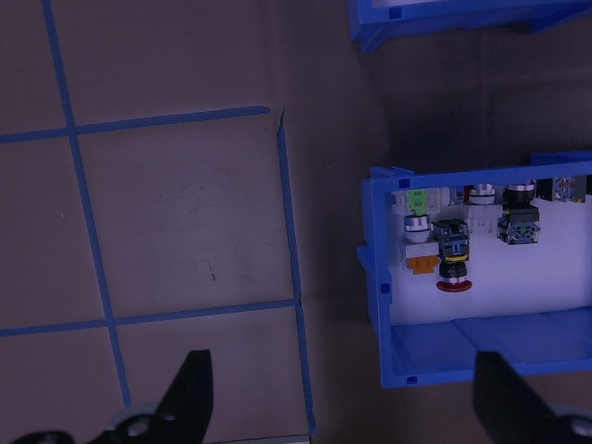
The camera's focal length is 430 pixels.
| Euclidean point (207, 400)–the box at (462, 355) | 14.5 inches |
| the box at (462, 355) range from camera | 17.2 inches |
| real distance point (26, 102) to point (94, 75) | 3.4 inches |
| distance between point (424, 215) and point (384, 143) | 3.9 inches |
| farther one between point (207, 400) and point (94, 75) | Point (94, 75) |
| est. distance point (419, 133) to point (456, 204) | 3.7 inches |
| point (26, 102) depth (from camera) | 19.2 inches |
